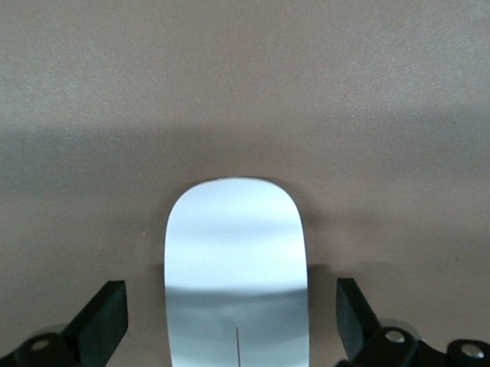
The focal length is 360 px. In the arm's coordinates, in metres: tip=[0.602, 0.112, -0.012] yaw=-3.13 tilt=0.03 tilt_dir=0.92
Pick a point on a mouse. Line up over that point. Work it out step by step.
Mouse: at (234, 267)
Spot straight below the gripper: (233, 286)
Gap right in the picture: about 0.002 m
Gap up in the picture: about 0.014 m
Picture right, in the arm's axes = (cos(yaw), sin(yaw)) = (cos(-3.13), sin(-3.13)) = (-1.000, -0.012)
Picture up, in the arm's axes = (-sin(yaw), cos(yaw)) = (0.012, -1.000)
Move = gap right * picture right + gap up * picture up = 0.002 * (-1.000, -0.012) + 0.014 * (0.012, -1.000) = (-0.002, -0.014) m
Goal = tip + move = (0.602, 0.112) + (-0.002, -0.014) = (0.600, 0.098) m
Distance to move = sqrt((-0.002)^2 + (-0.014)^2) = 0.014 m
Already lined up (within 0.02 m)? 0.014 < 0.02, so yes
